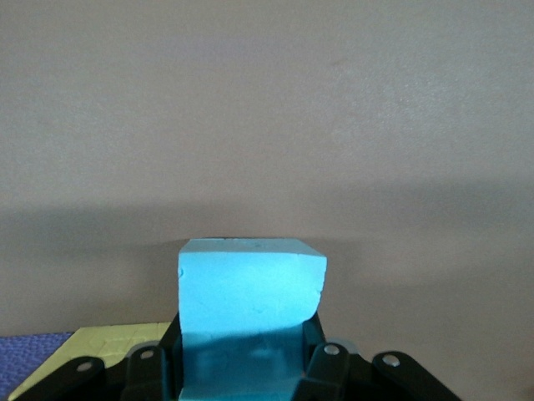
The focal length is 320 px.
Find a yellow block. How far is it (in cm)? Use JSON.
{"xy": [108, 342], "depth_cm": 18.0}
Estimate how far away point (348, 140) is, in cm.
19.0
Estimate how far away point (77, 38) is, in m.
0.18
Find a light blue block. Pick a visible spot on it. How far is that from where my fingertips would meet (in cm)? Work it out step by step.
Where the fingertips would meet: at (247, 319), depth ≈ 16.4 cm
Light blue block: at (249, 291), depth ≈ 12.8 cm
Forward = object depth - fingertip depth = 12.8 - 16.4 = -3.6 cm
Right of the fingertips ≈ 0.3 cm
Down from the fingertips ≈ -2.4 cm
Distance = √(forward² + right² + down²) = √((-3.6)² + 0.3² + (-2.4)²) = 4.3 cm
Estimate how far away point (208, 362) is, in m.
0.13
